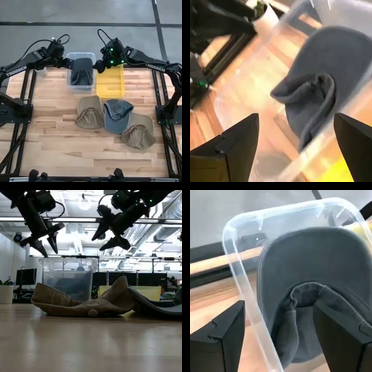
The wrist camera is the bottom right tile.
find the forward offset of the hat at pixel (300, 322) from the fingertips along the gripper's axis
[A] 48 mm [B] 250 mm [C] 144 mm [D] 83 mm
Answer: C
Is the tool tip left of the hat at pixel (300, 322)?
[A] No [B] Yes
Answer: B
